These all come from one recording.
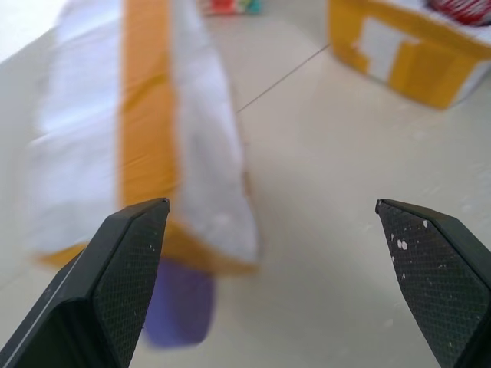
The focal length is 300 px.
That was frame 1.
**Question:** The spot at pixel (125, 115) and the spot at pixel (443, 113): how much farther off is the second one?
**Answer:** ~12.9 cm

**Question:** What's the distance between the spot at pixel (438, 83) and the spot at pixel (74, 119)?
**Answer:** ~30.2 cm

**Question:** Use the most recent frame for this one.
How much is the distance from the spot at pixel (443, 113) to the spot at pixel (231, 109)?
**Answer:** ~22.1 cm

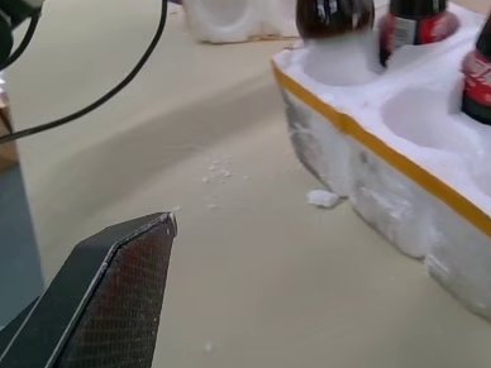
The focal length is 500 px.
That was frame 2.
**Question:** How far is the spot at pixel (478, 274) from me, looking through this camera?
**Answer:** ~28.2 cm

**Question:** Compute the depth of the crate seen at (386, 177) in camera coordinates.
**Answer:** ~31.8 cm

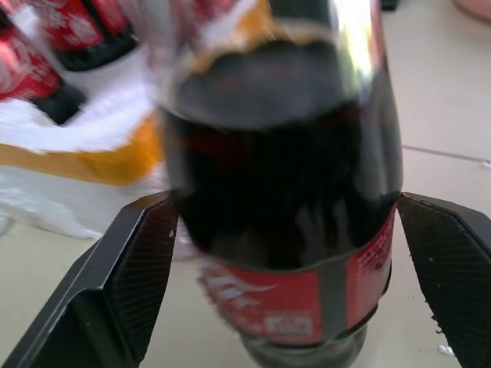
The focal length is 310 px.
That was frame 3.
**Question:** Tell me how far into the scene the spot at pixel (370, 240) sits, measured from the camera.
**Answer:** ~7.3 cm

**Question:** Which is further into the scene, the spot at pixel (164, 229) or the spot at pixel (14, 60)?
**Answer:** the spot at pixel (14, 60)

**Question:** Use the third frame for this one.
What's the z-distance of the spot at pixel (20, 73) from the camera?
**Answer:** ~15.0 cm

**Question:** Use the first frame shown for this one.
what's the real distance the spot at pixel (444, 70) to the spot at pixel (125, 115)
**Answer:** ~26.3 cm

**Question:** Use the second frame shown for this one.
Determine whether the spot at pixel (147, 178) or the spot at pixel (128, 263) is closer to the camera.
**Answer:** the spot at pixel (128, 263)

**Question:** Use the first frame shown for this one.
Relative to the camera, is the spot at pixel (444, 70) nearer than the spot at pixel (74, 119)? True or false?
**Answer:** false

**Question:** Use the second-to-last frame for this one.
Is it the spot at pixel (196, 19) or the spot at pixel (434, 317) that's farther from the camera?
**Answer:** the spot at pixel (196, 19)

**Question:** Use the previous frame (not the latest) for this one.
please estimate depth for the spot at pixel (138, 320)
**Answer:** ~8.1 cm

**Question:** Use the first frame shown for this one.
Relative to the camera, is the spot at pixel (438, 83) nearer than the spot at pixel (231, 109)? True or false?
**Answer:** true

